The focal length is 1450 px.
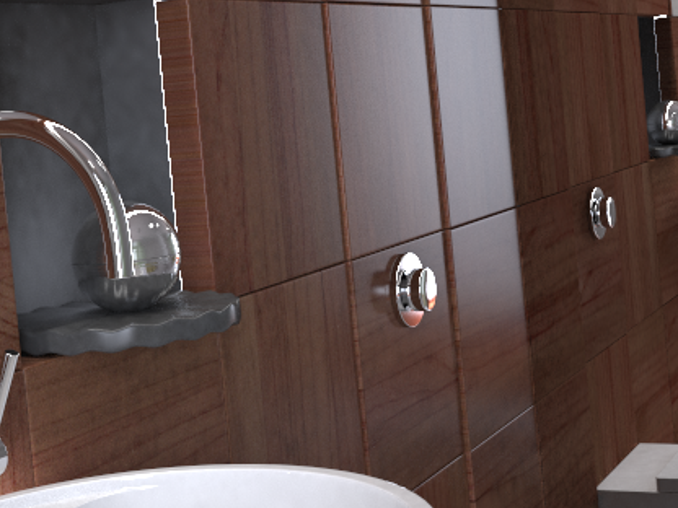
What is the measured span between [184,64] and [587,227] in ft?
3.22

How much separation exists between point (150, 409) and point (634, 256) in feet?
3.55

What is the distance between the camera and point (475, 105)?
216 centimetres

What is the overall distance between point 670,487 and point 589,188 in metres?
0.48

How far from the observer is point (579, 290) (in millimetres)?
2291

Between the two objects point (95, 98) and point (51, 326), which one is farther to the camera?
point (95, 98)

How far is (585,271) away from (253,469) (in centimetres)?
122

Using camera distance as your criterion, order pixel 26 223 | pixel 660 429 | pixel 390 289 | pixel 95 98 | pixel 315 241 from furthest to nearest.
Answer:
pixel 660 429, pixel 390 289, pixel 315 241, pixel 95 98, pixel 26 223

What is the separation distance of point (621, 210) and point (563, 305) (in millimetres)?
180

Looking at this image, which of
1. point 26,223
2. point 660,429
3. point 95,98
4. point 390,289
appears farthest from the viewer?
point 660,429

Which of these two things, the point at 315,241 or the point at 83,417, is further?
the point at 315,241

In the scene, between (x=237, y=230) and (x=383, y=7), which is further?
(x=383, y=7)

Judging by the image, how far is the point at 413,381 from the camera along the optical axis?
1.93 metres

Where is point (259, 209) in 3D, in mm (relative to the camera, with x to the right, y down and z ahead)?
(-87, -49, 1583)

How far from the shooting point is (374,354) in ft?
5.99

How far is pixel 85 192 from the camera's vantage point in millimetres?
1490

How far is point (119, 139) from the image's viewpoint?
1520 mm

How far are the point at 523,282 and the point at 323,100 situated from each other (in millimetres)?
712

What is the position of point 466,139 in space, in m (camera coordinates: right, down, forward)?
(0.19, -0.17, 2.13)

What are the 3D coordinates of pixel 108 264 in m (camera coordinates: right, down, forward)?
(-0.15, 0.01, 0.95)

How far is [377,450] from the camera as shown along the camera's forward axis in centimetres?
182

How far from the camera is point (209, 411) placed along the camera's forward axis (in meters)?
1.48

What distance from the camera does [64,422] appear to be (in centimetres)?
126
